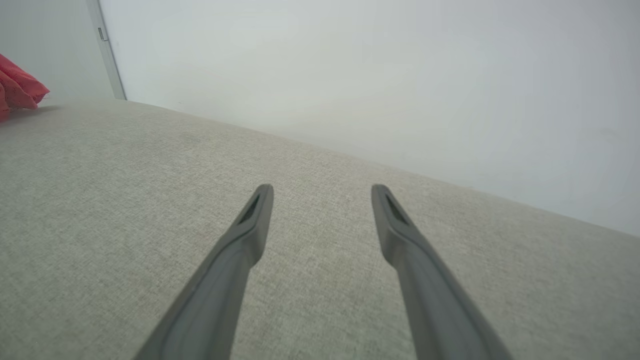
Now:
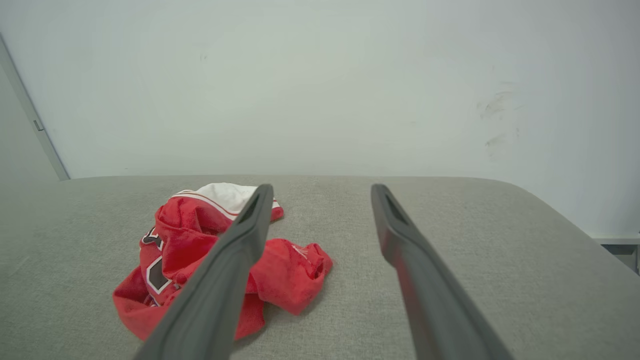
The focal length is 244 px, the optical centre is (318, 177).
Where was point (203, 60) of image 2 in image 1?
out of view
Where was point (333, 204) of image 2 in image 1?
[481, 261]
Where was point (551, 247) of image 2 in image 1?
out of view
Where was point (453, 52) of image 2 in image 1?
out of view
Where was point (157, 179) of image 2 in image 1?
[194, 120]
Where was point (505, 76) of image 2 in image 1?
out of view
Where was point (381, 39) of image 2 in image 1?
out of view
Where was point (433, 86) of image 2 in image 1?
out of view
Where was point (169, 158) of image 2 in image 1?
[228, 101]
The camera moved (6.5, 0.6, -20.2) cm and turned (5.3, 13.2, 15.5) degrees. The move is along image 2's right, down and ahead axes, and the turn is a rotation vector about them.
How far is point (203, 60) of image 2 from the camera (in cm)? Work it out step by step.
Same point in image 1: out of view, so can't triangulate
Depth ≈ 63.0 cm
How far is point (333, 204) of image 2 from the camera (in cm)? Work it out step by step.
Same point in image 1: (481, 261)
Lens distortion: small
Corrected for the turn = (481, 261) rotated by (-5.3, -13.2, -15.5) degrees = (430, 239)
Disparity in x = 430 - 333 = 97 px
Pixels from centre = 430 - 318 = 112 px
Depth = (focal length * move right - pixels from centre * move ahead) / disparity = (244 * 6.5 - 112 * (-20.2)) / 97 = (1586 - (-2262.4)) / 97 = 3848.4 / 97 = 39.7 cm
